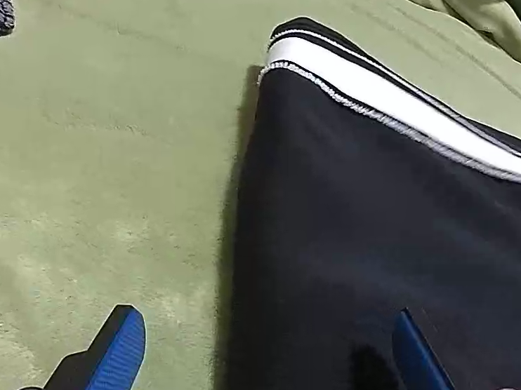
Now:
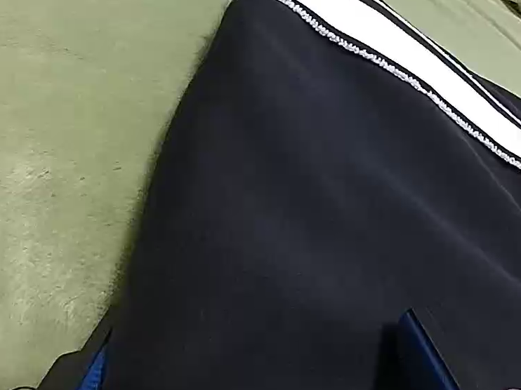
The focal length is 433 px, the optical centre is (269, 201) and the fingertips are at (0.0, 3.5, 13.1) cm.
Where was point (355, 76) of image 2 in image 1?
[369, 134]
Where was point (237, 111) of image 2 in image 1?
[294, 180]
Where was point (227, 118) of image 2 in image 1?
[287, 185]
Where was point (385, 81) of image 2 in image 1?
[391, 135]
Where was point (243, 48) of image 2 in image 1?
[285, 122]
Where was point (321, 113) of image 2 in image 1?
[347, 170]
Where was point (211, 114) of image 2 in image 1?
[274, 183]
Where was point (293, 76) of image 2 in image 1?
[325, 140]
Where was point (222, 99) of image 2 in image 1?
[279, 170]
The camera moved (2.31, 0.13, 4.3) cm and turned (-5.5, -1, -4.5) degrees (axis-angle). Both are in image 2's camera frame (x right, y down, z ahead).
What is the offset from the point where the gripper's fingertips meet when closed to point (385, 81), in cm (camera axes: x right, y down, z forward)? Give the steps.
Same point in image 1: (391, 135)
Lens distortion: small
Without the rotation = (391, 135) rotated by (5.5, 1, 4.5) degrees = (408, 102)
Disparity in x = 408 - 385 = 23 px
Pixels from centre = 408 - 269 = 139 px
Depth = (focal length · move right - pixels from centre · move ahead) / disparity = (433 · 2.31 - 139 · 4.3) / 23 = (1000.23 - 597.7) / 23 = 402.53 / 23 = 17.5 cm
Right of the camera ≈ 5.0 cm
Down from the camera ≈ -5.1 cm
From the fingertips = (right, down, depth) - fingertips = (5.0, -5.1, 17.5) - (0.0, 3.5, 13.1) = (5.0, -8.6, 4.4) cm
Is that point where the fingertips would close? no
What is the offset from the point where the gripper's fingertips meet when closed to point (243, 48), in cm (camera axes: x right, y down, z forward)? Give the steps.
Same point in image 1: (285, 122)
Lens distortion: small
Without the rotation = (285, 122) rotated by (5.5, 1, 4.5) degrees = (301, 80)
Disparity in x = 301 - 243 = 58 px
Pixels from centre = 301 - 269 = 32 px
Depth = (focal length · move right - pixels from centre · move ahead) / disparity = (433 · 2.31 - 32 · 4.3) / 58 = (1000.23 - 137.6) / 58 = 862.63 / 58 = 14.9 cm
Right of the camera ≈ -0.9 cm
Down from the camera ≈ -5.5 cm
From the fingertips = (right, down, depth) - fingertips = (-0.9, -5.5, 14.9) - (0.0, 3.5, 13.1) = (-0.9, -9.0, 1.8) cm
Is that point where the fingertips would close? no
